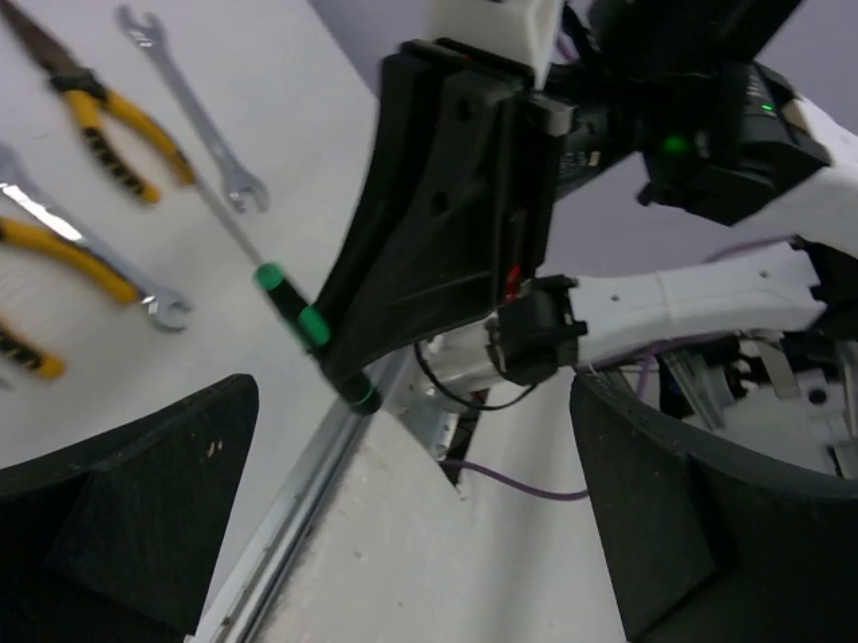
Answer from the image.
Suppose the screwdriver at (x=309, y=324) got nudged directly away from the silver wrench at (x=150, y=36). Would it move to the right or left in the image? Right.
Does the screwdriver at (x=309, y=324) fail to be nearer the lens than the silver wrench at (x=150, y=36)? No.
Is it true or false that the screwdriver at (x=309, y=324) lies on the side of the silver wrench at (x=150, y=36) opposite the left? True.
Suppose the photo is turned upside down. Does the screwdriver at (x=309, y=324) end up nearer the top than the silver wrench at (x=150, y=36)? Yes.
